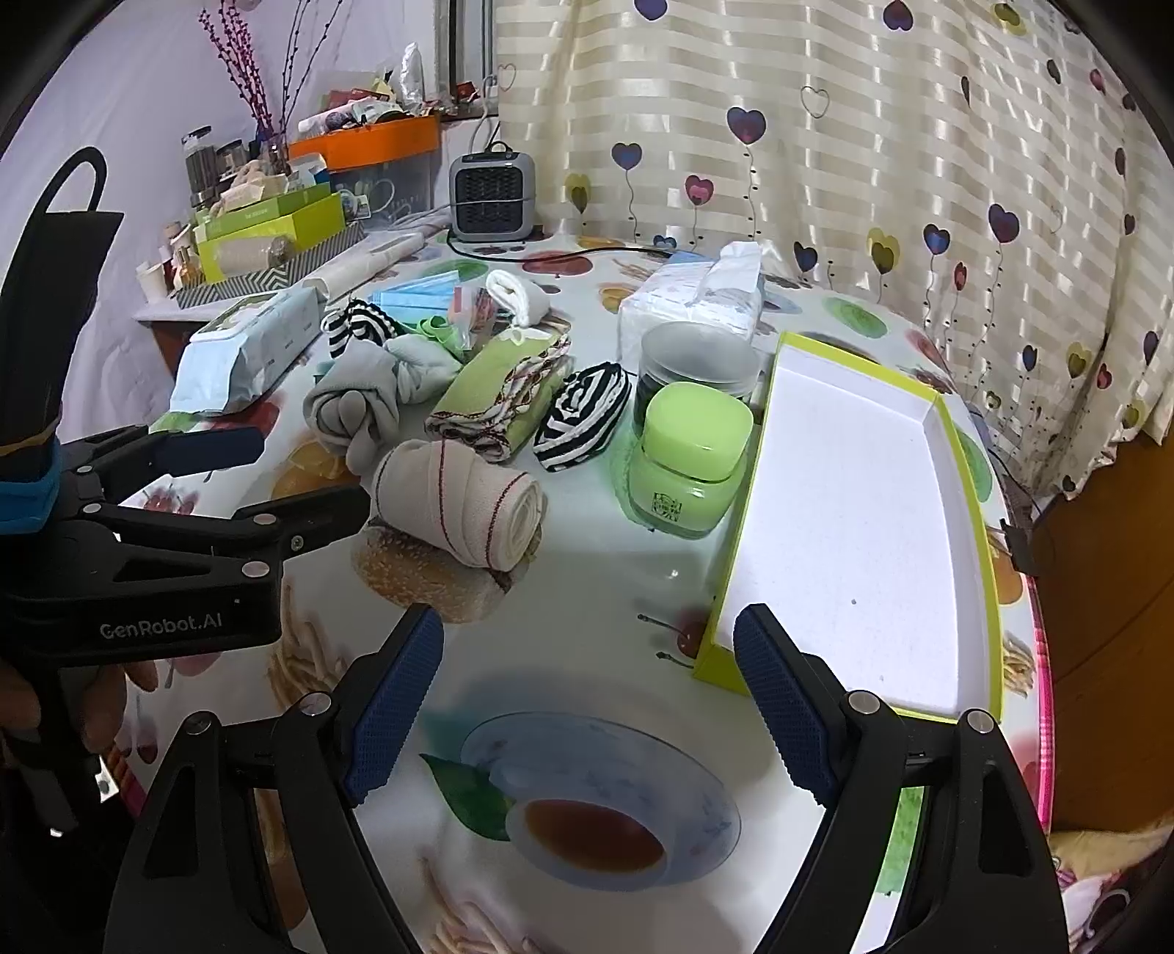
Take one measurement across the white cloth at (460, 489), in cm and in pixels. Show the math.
Actual size ≈ 4.4 cm
Endpoints: (433, 544), (478, 455)
Size in pixels = sqrt((478 - 433)^2 + (544 - 455)^2) = 100 px
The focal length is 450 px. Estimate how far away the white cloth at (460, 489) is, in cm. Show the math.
Distance = focal length * actual size / size in pixels = 450 * 4.4 / 100 = 19.8 cm
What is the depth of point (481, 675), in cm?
17.1
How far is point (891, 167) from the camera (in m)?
0.41
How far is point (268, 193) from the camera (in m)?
0.48
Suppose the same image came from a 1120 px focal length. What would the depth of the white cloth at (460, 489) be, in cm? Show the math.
Distance = focal length * actual size / size in pixels = 1120 * 4.4 / 100 = 49.3 cm
